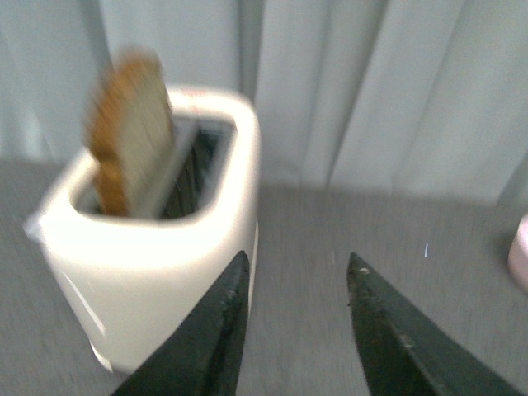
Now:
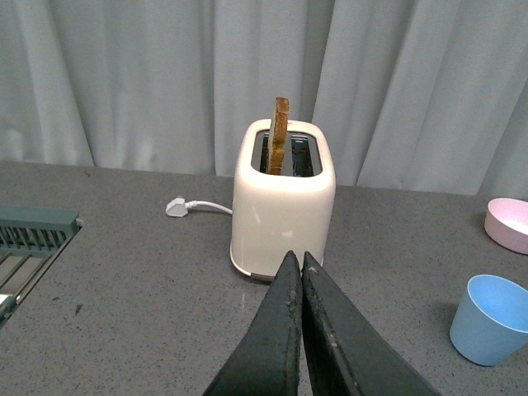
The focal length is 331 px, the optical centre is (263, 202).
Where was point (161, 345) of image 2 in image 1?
out of view
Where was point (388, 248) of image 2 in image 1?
hidden
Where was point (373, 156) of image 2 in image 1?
[350, 146]
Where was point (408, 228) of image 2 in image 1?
[394, 260]
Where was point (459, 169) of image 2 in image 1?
[474, 167]
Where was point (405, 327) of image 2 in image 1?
out of view
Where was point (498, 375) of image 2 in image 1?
out of view
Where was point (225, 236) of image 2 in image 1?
hidden
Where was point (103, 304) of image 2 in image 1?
out of view
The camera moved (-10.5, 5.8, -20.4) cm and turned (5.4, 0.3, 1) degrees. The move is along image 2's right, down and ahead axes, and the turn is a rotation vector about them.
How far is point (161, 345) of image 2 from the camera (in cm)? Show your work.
Same point in image 1: out of view, so can't triangulate
Depth: about 38.0 cm
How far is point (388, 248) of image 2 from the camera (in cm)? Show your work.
Same point in image 1: hidden, so can't triangulate
Depth: about 54.7 cm
